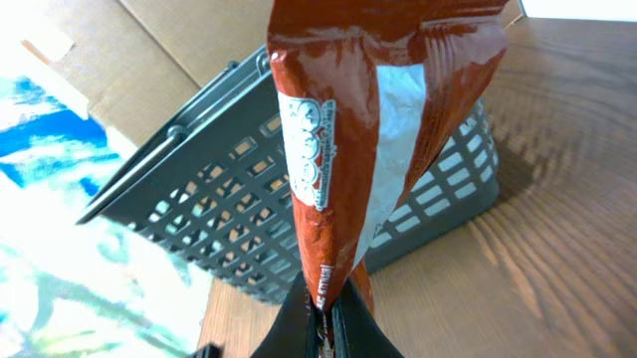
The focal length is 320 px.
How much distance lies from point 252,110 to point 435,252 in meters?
0.260

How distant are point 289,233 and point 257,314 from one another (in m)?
0.218

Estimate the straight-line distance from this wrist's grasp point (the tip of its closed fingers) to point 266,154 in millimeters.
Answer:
202

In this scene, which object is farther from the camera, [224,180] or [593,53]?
[593,53]

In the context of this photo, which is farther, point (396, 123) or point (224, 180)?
point (224, 180)

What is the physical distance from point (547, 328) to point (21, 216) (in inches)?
38.55

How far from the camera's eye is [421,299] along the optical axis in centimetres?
33.9

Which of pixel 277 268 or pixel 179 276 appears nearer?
pixel 277 268

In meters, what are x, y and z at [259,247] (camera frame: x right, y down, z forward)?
(-0.059, 0.074, 0.342)

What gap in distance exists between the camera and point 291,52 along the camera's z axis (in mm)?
53

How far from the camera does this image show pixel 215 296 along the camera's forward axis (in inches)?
23.54

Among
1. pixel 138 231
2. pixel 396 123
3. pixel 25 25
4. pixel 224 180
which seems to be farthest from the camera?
pixel 25 25

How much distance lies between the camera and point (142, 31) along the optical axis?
0.593m

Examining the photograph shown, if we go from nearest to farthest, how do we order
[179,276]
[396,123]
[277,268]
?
1. [396,123]
2. [277,268]
3. [179,276]

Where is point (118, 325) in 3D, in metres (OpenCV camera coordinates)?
(-0.564, 0.425, 0.917)

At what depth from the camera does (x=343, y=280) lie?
7.4 centimetres

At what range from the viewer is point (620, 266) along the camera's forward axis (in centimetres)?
25.4

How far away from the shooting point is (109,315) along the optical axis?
2.942 feet

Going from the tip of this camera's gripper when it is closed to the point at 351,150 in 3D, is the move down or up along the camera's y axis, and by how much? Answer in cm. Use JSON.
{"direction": "up", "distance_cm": 4.0}

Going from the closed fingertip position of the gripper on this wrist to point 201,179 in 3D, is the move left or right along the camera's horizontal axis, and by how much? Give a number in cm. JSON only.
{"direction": "left", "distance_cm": 10.3}

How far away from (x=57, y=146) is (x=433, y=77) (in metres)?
0.849

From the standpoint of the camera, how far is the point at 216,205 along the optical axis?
0.308 m

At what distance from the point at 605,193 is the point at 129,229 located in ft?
1.494

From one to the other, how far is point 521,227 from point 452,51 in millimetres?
327

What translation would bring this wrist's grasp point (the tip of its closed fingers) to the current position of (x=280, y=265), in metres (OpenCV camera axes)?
(-0.040, 0.066, 0.276)

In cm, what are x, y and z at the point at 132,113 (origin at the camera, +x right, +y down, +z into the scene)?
(-37.6, -13.2, 66.1)

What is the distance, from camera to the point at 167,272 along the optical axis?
877 mm
